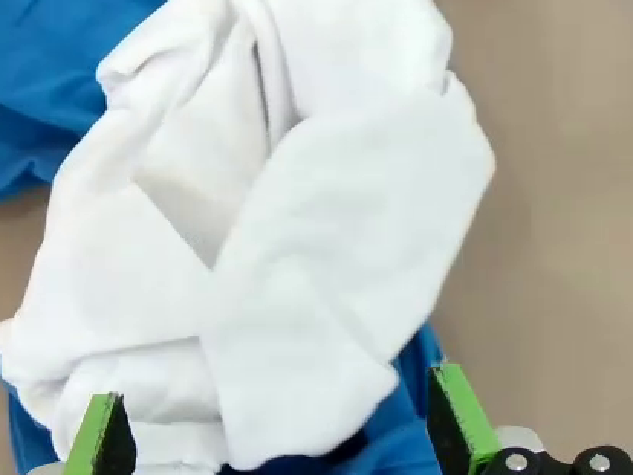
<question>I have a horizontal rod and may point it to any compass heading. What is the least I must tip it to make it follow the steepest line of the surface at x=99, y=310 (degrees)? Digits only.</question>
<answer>14</answer>
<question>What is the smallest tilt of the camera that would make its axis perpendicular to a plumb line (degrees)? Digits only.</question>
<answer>75</answer>
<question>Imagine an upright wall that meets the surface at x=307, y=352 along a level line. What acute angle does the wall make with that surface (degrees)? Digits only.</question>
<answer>72</answer>
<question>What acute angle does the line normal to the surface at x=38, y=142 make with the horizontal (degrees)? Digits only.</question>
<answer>81</answer>
